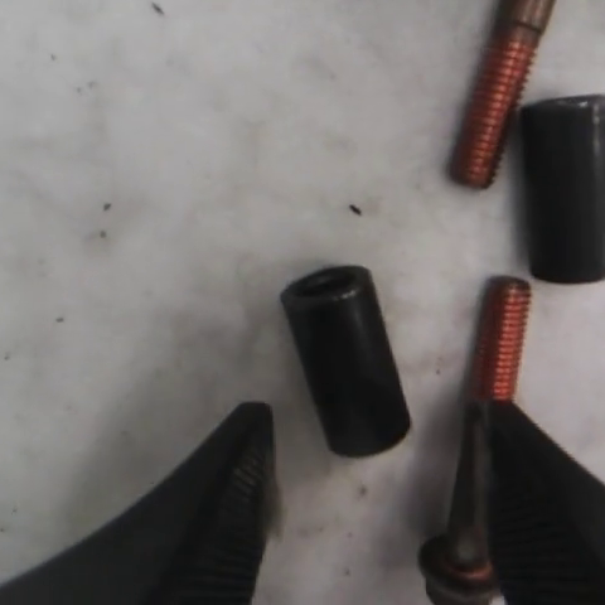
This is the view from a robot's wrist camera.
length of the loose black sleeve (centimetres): 3.9
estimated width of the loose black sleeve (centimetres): 1.7
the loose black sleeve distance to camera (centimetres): 11.8
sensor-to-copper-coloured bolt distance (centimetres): 13.2
